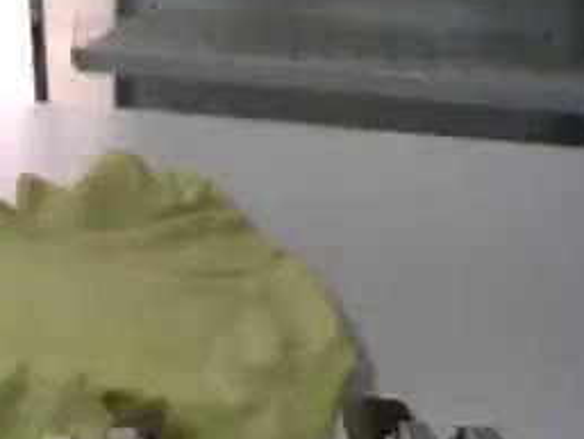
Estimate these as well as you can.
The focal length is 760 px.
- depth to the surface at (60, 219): 47.4 cm
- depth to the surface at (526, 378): 35.4 cm
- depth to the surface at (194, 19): 148.1 cm
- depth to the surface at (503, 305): 41.6 cm
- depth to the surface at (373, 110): 155.6 cm
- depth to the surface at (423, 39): 144.3 cm
